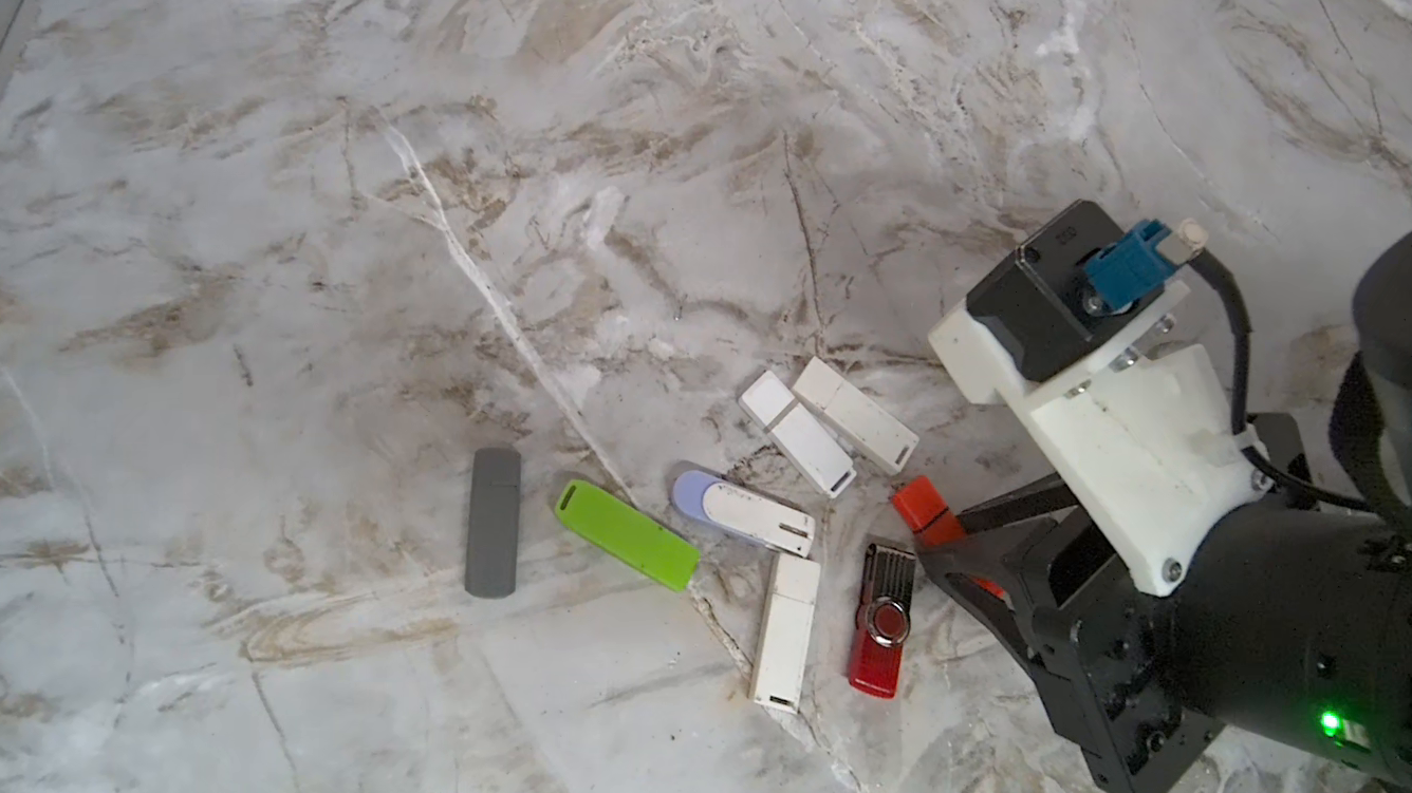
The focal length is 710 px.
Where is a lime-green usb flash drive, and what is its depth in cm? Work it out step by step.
Pixel: (591, 511)
Edges: (562, 494), (691, 573)
Size in pixels = √((691 - 562)² + (573 - 494)²) = 151 px
Actual size ≈ 5.7 cm
Depth = focal length · actual size / size in pixels = 710 · 5.7 / 151 = 26.8 cm
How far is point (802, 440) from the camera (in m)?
0.29
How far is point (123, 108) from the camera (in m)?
0.29
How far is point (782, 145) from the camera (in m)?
0.33
